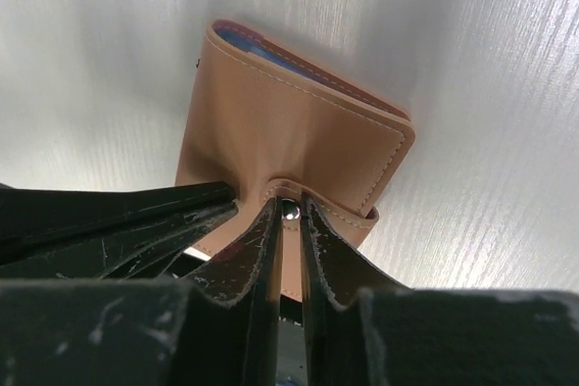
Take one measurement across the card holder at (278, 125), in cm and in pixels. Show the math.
Real size ≈ 7.6 cm
Edges: (187, 122), (374, 208)
Size in the image = √((374 - 187)² + (208 - 122)²) = 206 px
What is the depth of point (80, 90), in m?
0.183
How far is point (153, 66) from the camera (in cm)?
16.1
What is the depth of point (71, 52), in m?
0.173
